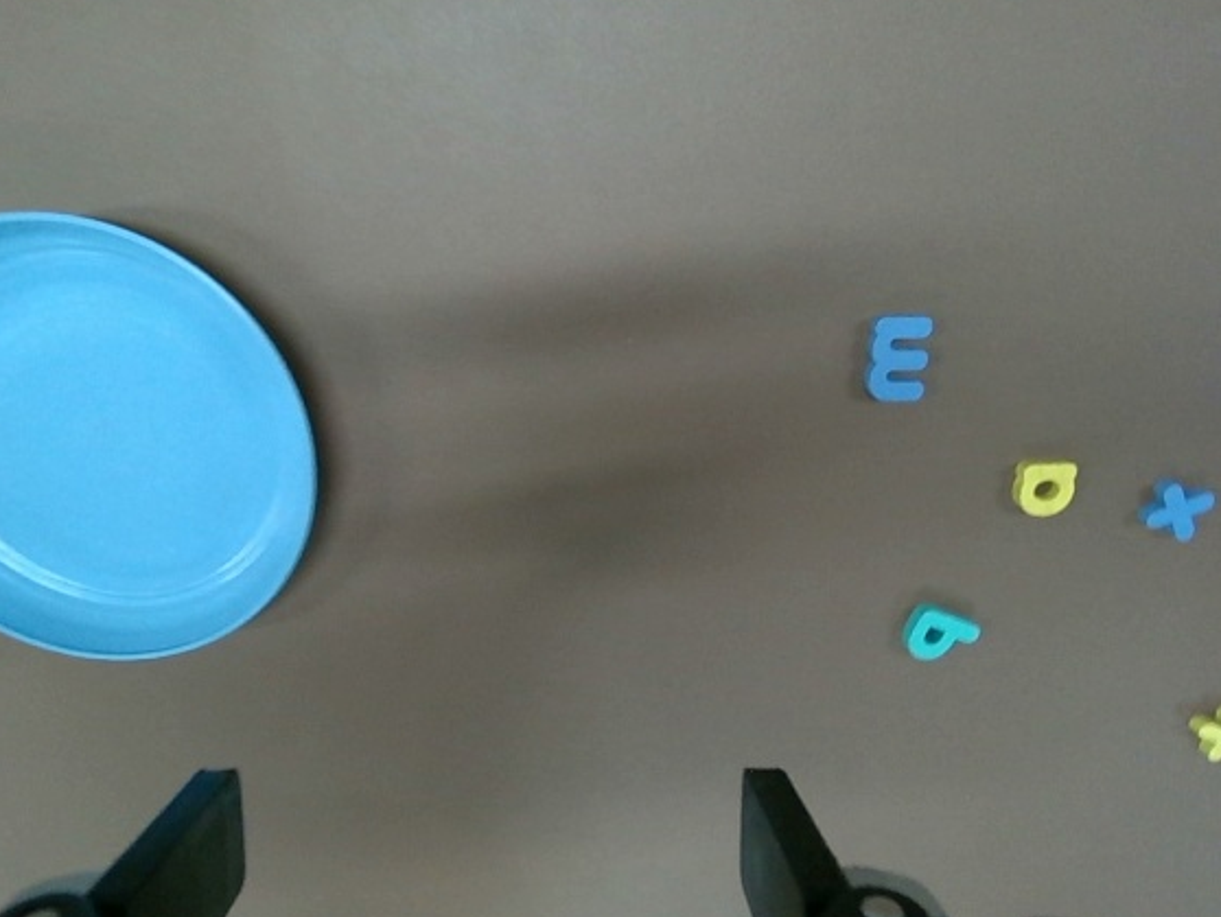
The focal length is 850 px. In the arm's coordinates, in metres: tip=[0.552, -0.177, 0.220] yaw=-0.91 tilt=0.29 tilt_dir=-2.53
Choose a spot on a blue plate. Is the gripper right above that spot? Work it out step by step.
Blue plate: pixel (82, 451)
Spot straight below the gripper: (528, 422)
Gap right in the image: about -0.197 m
Gap up in the image: about -0.008 m
Image right, in the arm's axes = (cos(yaw), sin(yaw)) = (cos(-0.91), sin(-0.91)) = (0.614, -0.790)
Image up, in the arm's axes = (-sin(yaw), cos(yaw)) = (0.790, 0.614)
Move = gap right * image right + gap up * image up = -0.197 * (0.614, -0.790) + (-0.008) * (0.790, 0.614) = (-0.127, 0.151) m
Goal = tip + move = (0.552, -0.177) + (-0.127, 0.151) = (0.425, -0.026) m
Length of the move = sqrt((-0.127)^2 + 0.151^2) = 0.197 m
Lined up (within 0.02 m)? 0.197 >= 0.02, so no
